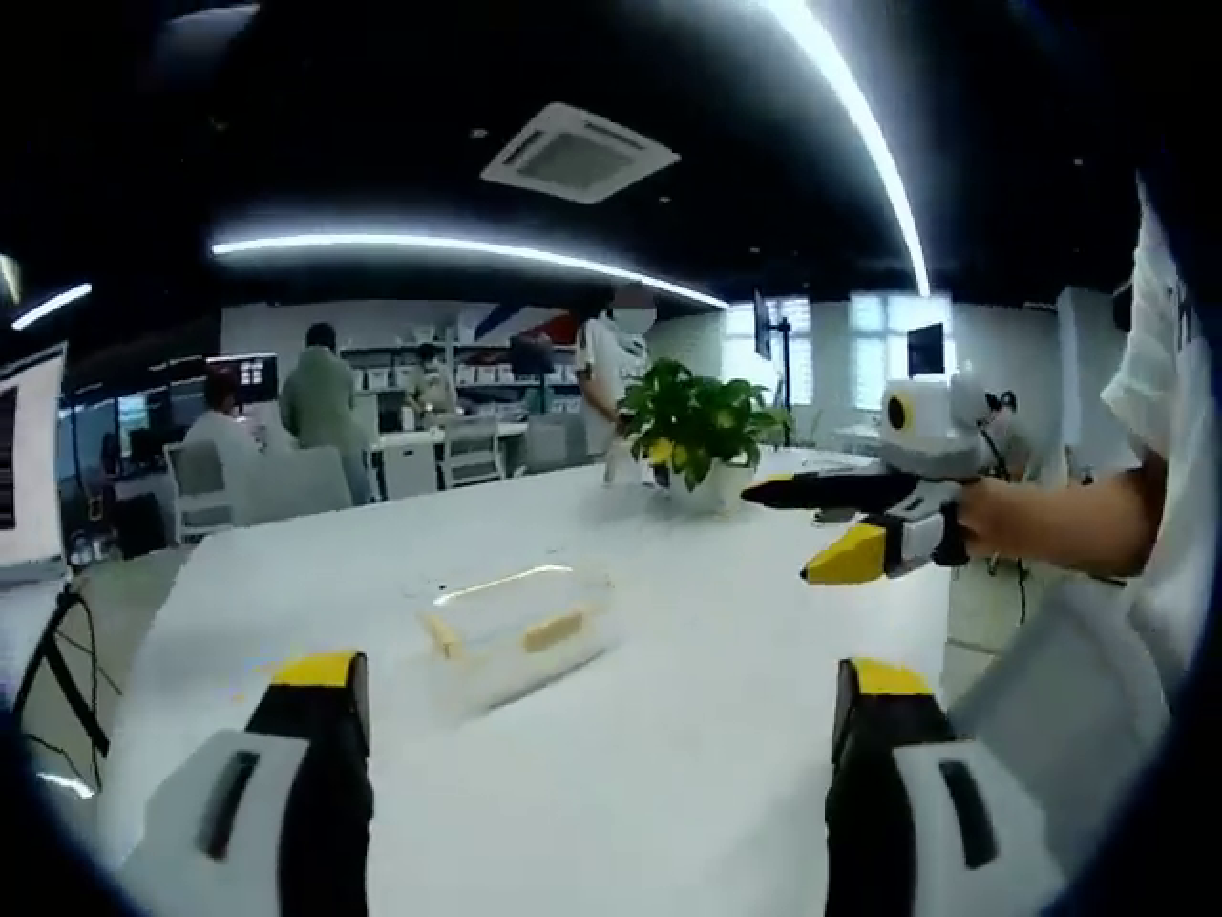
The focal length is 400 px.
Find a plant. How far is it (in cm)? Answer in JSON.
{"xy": [690, 421], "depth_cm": 79.0}
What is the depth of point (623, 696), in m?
0.326
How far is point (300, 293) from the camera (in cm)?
373.4
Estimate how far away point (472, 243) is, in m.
3.700
